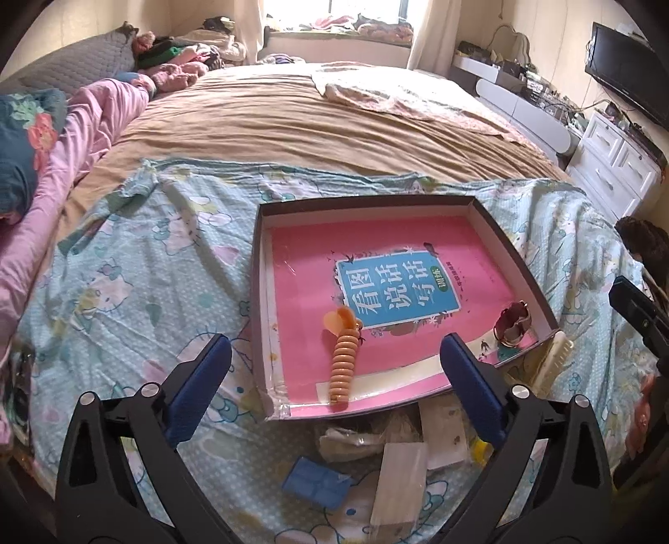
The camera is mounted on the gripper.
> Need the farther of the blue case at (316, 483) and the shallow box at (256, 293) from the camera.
shallow box
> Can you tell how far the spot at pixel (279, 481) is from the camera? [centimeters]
14.2
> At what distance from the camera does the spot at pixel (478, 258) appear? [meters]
0.300
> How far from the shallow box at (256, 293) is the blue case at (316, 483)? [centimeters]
16.2
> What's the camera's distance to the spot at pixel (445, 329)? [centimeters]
23.5
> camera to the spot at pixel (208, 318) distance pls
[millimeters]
224
